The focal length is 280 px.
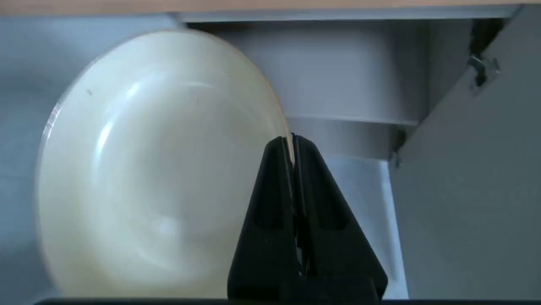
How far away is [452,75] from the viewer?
0.47 metres

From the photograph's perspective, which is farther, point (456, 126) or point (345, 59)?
point (345, 59)

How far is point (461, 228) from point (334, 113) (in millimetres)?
313

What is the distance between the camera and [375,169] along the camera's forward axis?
932mm

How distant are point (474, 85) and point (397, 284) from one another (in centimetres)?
63.2

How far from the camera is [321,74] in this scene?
0.63 meters

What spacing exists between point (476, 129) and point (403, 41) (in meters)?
0.28

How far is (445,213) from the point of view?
1.651ft

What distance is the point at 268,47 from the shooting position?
664mm

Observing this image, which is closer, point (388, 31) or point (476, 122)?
point (476, 122)

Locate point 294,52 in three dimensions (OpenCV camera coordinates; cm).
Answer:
(6.0, -23.4, 64.8)

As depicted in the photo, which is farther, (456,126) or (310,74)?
(310,74)

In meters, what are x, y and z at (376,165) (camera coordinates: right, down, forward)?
(0.364, 0.046, 0.936)

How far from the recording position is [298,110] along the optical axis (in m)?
0.63

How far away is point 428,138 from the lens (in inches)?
21.82

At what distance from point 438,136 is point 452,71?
11.8cm

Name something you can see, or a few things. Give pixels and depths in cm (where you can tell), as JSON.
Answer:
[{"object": "dish", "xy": [161, 169]}, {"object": "open door", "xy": [473, 195], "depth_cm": 41.2}]

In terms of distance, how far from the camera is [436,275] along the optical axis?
552 mm
